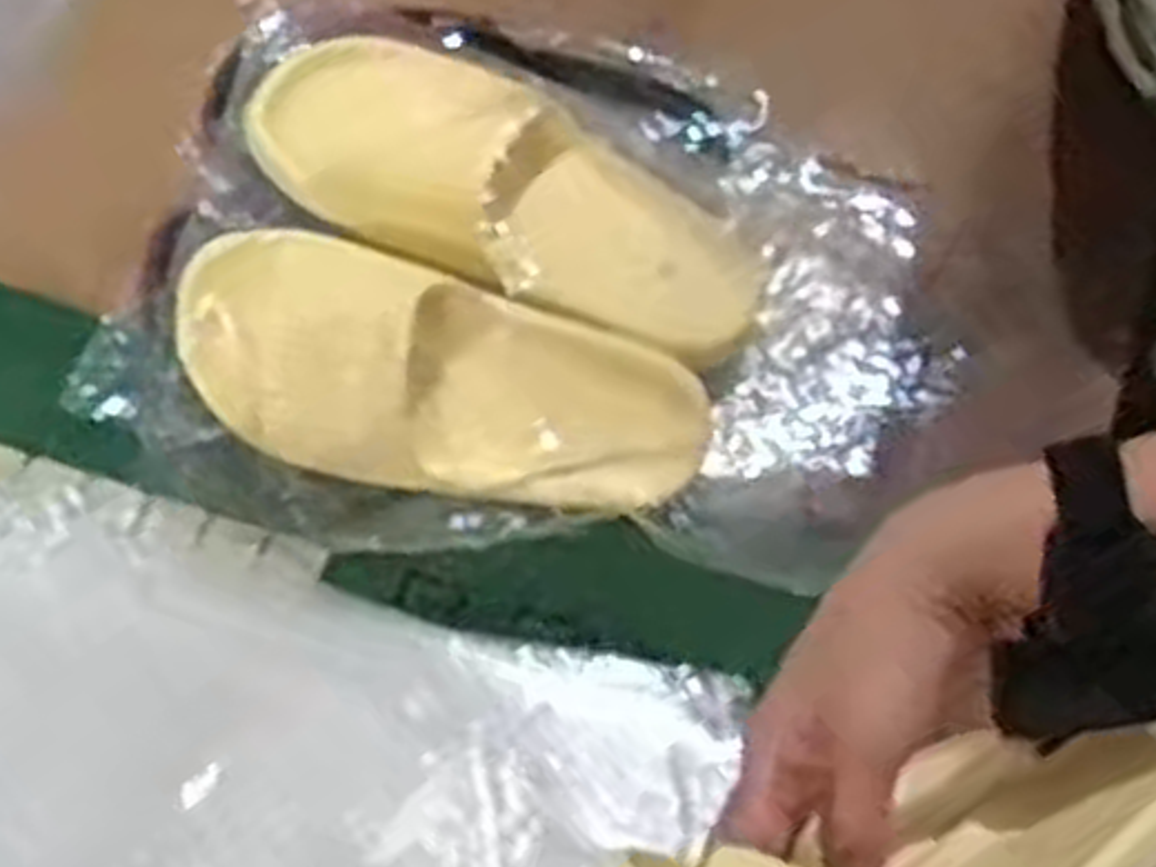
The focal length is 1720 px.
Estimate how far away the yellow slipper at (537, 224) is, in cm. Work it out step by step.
Opposite edges: (253, 92), (765, 287)
Actual span across the view ≈ 25.9 cm
Span in the image = √((765 - 253)² + (287 - 92)²) = 548 px
Depth = focal length · actual span / span in the image = 1720 · 25.9 / 548 = 81.3 cm
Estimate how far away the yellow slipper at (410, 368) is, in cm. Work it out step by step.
Opposite edges: (173, 296), (699, 471)
Actual span across the view ≈ 25.4 cm
Span in the image = √((699 - 173)² + (471 - 296)²) = 554 px
Depth = focal length · actual span / span in the image = 1720 · 25.4 / 554 = 78.9 cm
